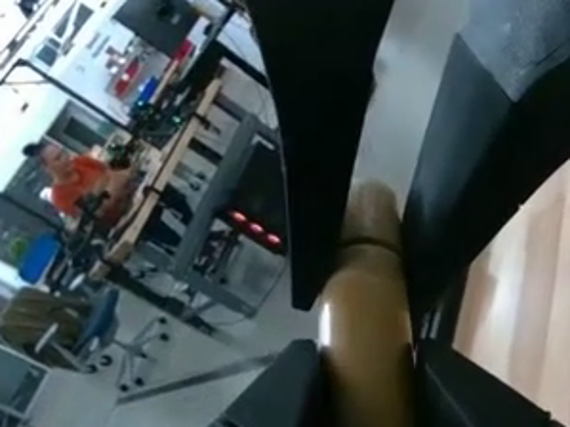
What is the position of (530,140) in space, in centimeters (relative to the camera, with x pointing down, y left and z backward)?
(-1.1, -3.8, -9.4)

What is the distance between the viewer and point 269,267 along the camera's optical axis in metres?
3.685

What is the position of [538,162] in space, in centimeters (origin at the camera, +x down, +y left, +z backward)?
(-0.8, -4.0, -9.6)

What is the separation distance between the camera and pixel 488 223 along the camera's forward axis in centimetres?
10.4

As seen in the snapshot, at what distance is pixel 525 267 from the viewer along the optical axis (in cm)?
48.4

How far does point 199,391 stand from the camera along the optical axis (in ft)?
11.735

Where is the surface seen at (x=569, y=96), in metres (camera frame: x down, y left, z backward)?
(-0.017, -0.041, -0.088)

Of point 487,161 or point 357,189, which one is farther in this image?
point 357,189

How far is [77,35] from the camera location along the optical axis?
4156mm

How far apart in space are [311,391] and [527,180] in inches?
1.94

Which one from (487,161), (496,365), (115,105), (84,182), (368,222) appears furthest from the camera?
(115,105)

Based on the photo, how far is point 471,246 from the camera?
0.353ft

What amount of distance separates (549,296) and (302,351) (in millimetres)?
399

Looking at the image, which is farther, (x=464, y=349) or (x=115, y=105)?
(x=115, y=105)

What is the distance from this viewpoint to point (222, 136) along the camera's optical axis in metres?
3.551

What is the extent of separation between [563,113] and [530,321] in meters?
0.392

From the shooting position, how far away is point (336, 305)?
101 millimetres

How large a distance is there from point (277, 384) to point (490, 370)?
412 millimetres

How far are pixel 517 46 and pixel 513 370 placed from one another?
1.268 ft

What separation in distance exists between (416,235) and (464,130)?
2.2 cm

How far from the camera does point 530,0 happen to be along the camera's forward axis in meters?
0.095

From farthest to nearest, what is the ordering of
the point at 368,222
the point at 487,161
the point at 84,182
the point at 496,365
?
the point at 84,182 → the point at 496,365 → the point at 368,222 → the point at 487,161

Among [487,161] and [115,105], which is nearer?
[487,161]
